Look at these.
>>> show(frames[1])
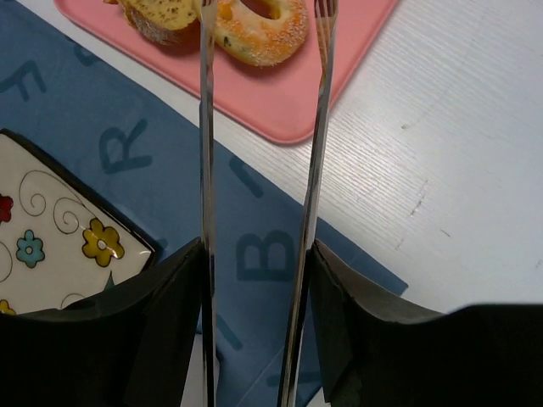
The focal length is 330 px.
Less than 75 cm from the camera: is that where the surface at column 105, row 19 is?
Yes
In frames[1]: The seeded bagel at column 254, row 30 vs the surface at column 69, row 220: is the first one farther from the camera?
No
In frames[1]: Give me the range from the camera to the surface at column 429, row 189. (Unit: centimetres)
28.1 cm
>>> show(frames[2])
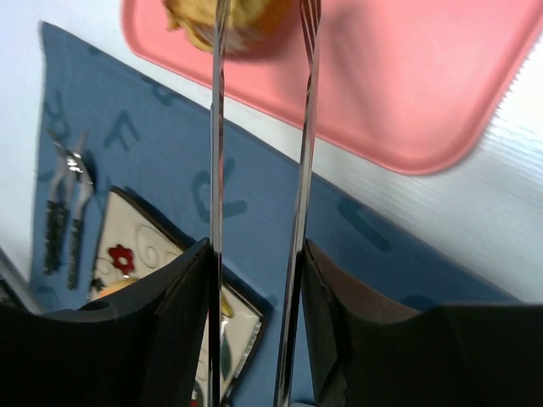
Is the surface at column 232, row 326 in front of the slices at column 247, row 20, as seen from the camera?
No
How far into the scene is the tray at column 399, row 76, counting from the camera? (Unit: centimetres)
19.1 cm
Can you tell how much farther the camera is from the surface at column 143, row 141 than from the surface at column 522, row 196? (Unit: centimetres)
15.0 cm
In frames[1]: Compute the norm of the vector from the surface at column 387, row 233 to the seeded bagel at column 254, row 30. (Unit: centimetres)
19.6 cm
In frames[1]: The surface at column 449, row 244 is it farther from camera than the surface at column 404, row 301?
Yes
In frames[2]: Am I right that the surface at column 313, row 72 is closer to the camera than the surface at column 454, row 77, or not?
No
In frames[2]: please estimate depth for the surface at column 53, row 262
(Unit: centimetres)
46.5 cm
